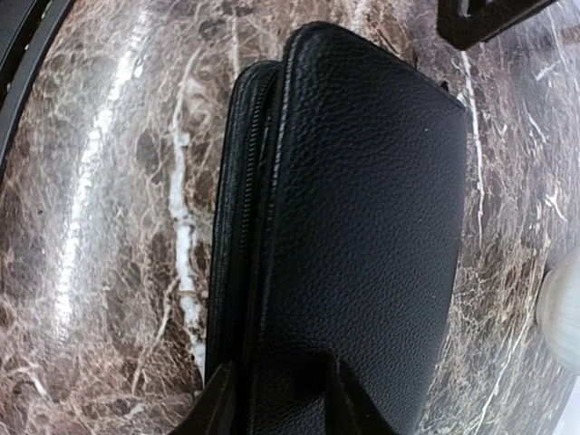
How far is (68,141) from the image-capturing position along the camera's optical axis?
0.092 metres

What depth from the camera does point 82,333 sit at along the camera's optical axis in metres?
0.095

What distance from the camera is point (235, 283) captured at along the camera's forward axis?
0.094 meters

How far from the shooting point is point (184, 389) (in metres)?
0.109

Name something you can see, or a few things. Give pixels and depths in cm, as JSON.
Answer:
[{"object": "case", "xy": [362, 199], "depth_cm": 9.2}]

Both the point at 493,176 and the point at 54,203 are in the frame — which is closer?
the point at 54,203

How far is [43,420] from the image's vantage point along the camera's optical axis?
0.285ft

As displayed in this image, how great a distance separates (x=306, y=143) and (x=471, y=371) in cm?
20.2

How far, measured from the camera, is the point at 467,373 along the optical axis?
0.561 ft

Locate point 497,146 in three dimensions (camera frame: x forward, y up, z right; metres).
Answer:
(0.171, 0.049, 0.146)

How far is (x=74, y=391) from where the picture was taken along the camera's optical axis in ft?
0.305

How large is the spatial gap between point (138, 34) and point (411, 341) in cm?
16.1

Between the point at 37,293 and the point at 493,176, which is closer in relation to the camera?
the point at 37,293

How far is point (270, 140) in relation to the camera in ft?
0.268

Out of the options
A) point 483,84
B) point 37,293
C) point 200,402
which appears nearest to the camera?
point 200,402

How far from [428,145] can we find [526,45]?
0.240m

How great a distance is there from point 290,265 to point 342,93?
0.052 meters

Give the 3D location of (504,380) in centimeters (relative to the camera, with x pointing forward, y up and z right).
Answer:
(19.4, -13.9, 19.1)
